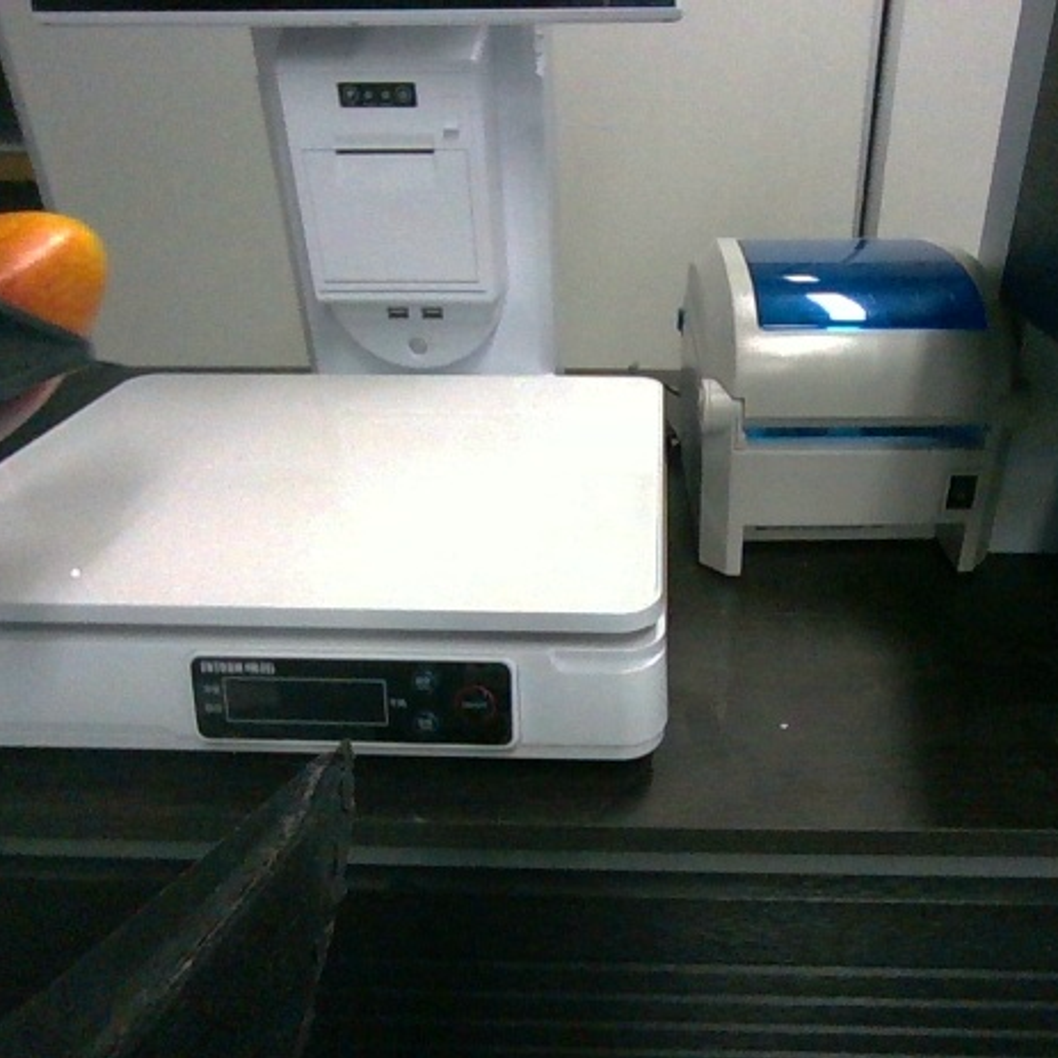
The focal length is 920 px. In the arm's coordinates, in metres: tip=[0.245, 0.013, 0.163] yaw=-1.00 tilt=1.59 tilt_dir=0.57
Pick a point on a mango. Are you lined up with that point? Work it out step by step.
Mango: pixel (23, 263)
Where the gripper would land if lowered vertically: below the picture
Gap right in the picture ≈ -0.223 m
Gap up in the picture ≈ 0.247 m
Picture right, in the arm's axes = (cos(yaw), sin(yaw)) = (cos(-1.00), sin(-1.00)) = (0.540, -0.841)
Picture up, in the arm's axes = (-sin(yaw), cos(yaw)) = (0.841, 0.540)
Move = gap right × picture right + gap up × picture up = -0.223 × (0.540, -0.841) + 0.247 × (0.841, 0.540) = (0.087, 0.321) m
New position = tip + move = (0.245, 0.013) + (0.087, 0.321) = (0.332, 0.334) m
Length of the move = √(0.087² + 0.321²) = 0.333 m
Lined up (within 0.02 m)? 0.333 ≥ 0.02, so no
